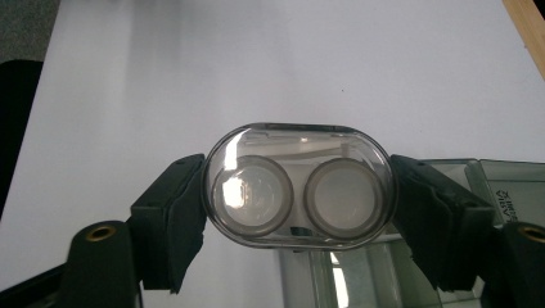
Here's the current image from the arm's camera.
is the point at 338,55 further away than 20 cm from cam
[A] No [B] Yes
[B] Yes
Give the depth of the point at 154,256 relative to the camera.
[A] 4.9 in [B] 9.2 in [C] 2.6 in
[C] 2.6 in
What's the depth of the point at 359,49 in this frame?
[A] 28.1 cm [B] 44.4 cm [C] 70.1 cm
[A] 28.1 cm
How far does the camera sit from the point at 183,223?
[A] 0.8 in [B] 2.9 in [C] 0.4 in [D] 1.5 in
[B] 2.9 in
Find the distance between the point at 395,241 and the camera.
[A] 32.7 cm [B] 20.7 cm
[B] 20.7 cm
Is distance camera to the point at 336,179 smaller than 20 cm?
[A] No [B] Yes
[B] Yes
